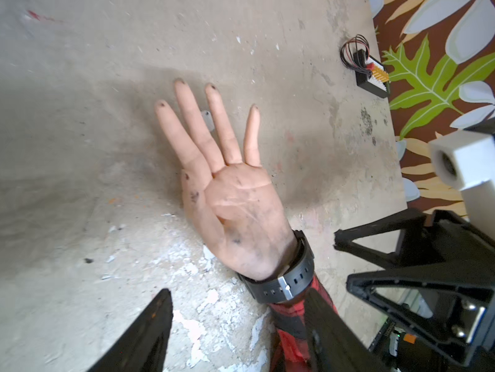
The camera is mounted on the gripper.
the strap at <280, 285> lateral offset from jaws: right by 3 cm
the strap at <280, 285> along-axis distance ahead of gripper: 6 cm
